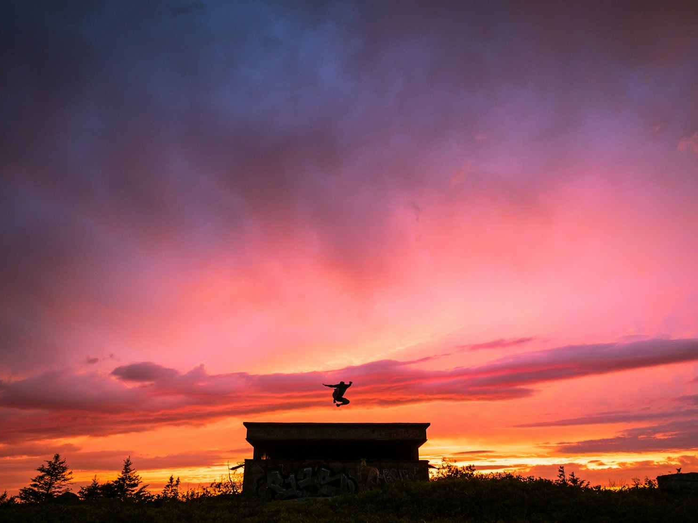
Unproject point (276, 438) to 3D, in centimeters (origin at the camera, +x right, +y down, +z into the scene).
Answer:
(-508, 1271, 2974)

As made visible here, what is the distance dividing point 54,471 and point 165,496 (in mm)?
46961

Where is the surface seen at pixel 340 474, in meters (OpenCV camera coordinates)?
(-0.62, 14.83, 28.98)

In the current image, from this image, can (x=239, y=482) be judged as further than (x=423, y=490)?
Yes

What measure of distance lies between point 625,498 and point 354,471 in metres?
15.6

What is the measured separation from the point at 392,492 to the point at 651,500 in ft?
43.3

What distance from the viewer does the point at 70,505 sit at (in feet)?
76.0

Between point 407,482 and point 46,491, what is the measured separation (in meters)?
57.4

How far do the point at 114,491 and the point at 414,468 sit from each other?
44937 millimetres

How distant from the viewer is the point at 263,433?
2995cm

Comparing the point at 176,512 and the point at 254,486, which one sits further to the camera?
the point at 254,486

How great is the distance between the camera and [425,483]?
84.6 ft

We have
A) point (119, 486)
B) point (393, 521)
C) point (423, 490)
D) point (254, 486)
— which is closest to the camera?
point (393, 521)

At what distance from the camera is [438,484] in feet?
81.9

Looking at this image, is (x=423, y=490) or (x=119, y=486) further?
(x=119, y=486)

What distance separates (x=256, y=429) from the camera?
1182 inches

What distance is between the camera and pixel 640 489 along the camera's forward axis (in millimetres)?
25123

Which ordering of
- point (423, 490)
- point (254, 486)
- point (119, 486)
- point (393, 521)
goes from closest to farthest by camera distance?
point (393, 521), point (423, 490), point (254, 486), point (119, 486)

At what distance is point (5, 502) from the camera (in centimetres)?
2529

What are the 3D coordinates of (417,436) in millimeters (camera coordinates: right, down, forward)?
(4752, 12562, 29854)

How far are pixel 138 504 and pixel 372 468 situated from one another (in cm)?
1442

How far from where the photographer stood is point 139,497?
27.8m

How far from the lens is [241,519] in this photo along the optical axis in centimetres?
2146
